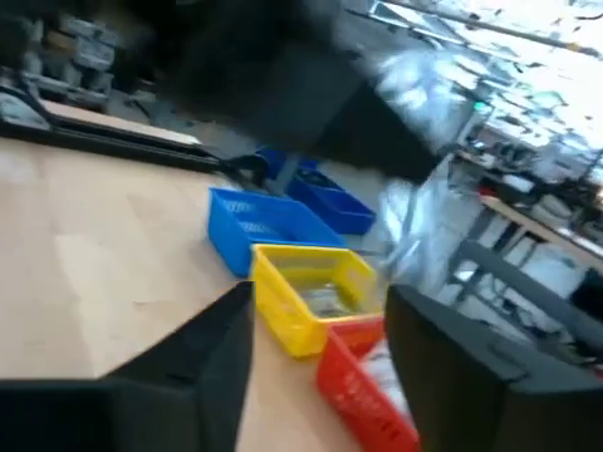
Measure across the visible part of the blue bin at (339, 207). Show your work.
Real span ≈ 71.8 cm
Edges: (296, 177), (367, 231)
Span in the image = sqrt((367 - 296)^2 + (231 - 177)^2) = 89 px
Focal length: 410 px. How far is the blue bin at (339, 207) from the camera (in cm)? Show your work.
Depth = focal length * real span / span in the image = 410 * 71.8 / 89 = 330.8 cm
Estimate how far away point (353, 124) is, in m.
0.118
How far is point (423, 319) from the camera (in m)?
0.082
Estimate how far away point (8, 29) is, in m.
0.442
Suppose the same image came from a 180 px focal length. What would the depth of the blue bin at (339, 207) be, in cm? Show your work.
Depth = focal length * real span / span in the image = 180 * 71.8 / 89 = 145.2 cm
